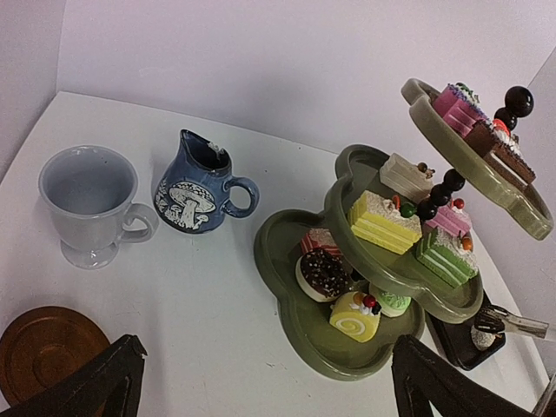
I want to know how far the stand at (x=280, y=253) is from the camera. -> About 37.5 cm
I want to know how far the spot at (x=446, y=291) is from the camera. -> About 25.2 cm
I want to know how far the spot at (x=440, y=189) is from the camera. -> About 27.3 cm
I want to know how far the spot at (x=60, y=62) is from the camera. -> About 38.7 cm
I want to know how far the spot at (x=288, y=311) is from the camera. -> About 31.2 cm
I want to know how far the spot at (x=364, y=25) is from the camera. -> About 46.7 cm
